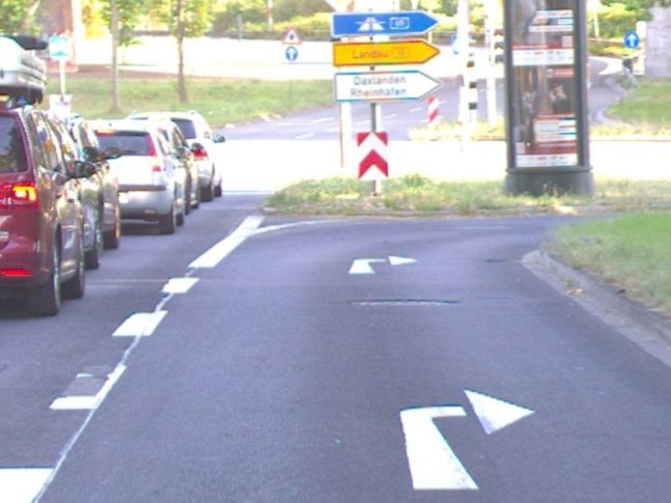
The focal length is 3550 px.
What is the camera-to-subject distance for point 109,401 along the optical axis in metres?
18.5

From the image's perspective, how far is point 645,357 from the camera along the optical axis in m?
21.3

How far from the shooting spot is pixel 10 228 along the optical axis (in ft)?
85.5

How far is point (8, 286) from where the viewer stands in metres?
26.6

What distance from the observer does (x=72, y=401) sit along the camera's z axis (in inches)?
726

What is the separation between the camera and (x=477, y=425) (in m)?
16.9

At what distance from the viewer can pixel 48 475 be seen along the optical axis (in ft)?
48.8

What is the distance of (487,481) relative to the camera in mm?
14534

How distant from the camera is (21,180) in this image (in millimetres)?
26103
